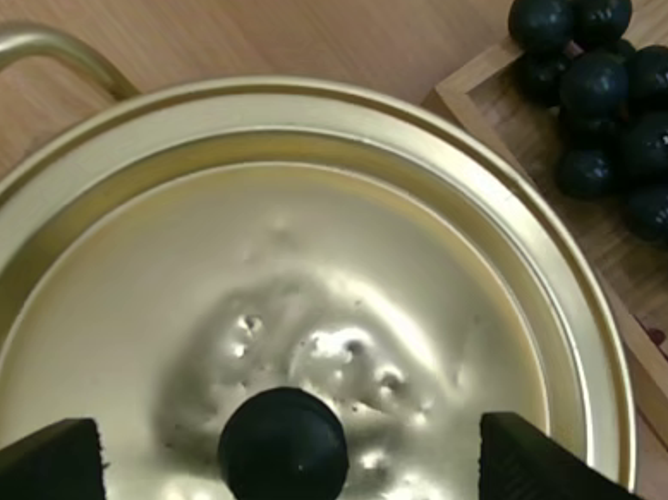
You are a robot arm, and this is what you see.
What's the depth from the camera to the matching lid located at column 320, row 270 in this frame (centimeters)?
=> ~15.8 cm
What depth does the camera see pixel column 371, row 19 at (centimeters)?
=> ~24.8 cm
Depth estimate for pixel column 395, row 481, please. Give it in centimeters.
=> ~14.9 cm
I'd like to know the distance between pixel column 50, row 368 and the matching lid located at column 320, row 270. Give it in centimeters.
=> ~6.4 cm
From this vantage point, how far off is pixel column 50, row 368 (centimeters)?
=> ~15.0 cm
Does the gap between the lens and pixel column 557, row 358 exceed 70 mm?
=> Yes
